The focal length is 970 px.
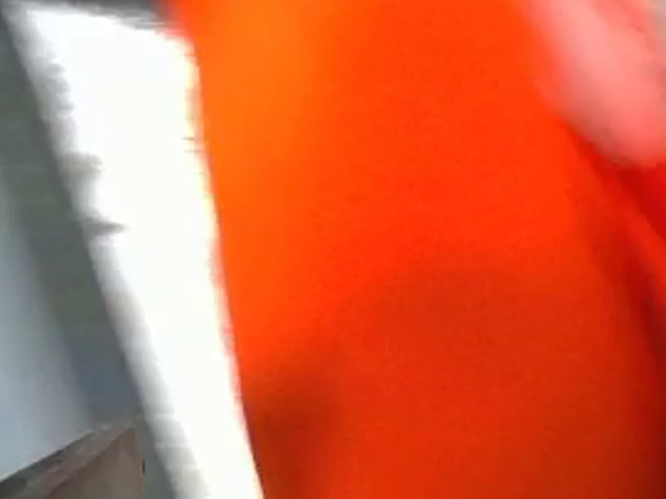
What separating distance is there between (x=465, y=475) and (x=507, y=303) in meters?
0.026

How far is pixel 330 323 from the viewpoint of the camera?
14.3 centimetres

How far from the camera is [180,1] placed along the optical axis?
160 mm

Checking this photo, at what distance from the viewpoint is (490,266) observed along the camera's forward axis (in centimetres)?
13.7

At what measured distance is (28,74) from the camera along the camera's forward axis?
1.044 ft

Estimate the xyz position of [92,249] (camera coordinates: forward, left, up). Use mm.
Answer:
(321, 77, 0)

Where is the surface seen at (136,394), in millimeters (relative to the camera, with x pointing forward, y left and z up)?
(331, 66, -49)

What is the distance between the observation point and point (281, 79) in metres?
0.147

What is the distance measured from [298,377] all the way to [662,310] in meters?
0.055

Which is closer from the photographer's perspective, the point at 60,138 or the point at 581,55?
the point at 581,55

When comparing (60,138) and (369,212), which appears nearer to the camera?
(369,212)

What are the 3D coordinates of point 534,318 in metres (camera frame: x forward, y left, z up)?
(0.136, -0.029, -0.010)

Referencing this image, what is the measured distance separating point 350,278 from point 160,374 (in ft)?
0.594

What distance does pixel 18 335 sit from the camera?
0.405 meters

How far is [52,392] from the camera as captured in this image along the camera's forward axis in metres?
0.393

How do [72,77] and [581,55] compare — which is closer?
[581,55]

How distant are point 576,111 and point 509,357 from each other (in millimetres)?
37

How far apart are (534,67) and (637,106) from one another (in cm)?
1.6

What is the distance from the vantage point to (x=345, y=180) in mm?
142

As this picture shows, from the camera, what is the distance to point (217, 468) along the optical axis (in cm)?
29.9

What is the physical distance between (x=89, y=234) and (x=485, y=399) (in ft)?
0.686
